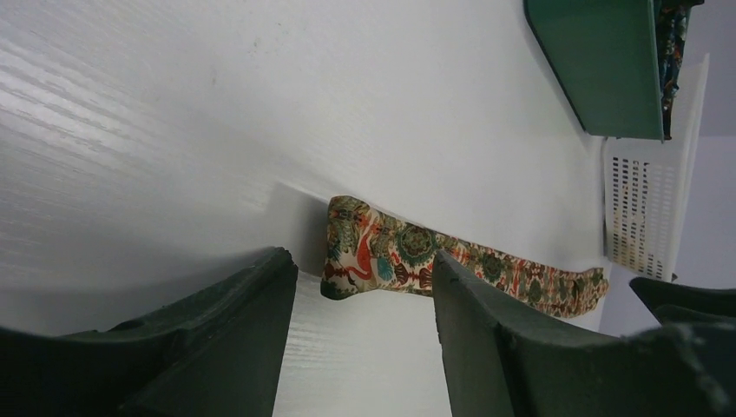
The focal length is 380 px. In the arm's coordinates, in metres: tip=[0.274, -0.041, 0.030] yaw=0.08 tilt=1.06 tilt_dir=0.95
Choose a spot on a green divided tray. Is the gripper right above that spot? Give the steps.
Green divided tray: pixel (594, 34)
Where the gripper would land: (355, 253)
Offset right in the picture: about 0.238 m
Offset up in the picture: about 0.130 m
Picture right, in the arm's axes = (cos(yaw), sin(yaw)) = (cos(0.08), sin(0.08)) = (0.997, 0.080)
Picture up, in the arm's axes = (-sin(yaw), cos(yaw)) = (-0.080, 0.997)
Move = offset right * picture right + offset up * picture up = 0.238 * (0.997, 0.080) + 0.130 * (-0.080, 0.997) = (0.227, 0.149) m
Target = tip + move = (0.274, -0.041) + (0.227, 0.149) = (0.501, 0.108) m
Length of the move = sqrt(0.227^2 + 0.149^2) = 0.272 m
Lined up (within 0.02 m)? 0.272 >= 0.02, so no
